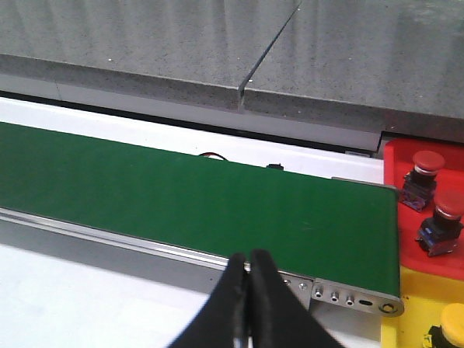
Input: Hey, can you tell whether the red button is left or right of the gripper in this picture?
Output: Right
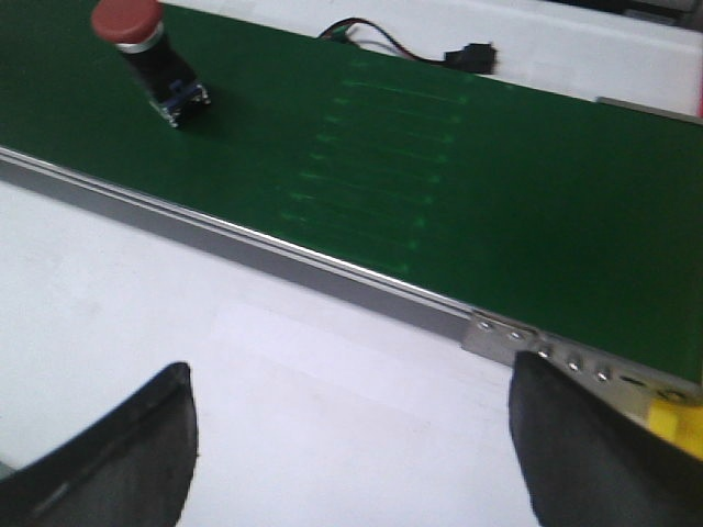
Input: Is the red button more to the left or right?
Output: Left
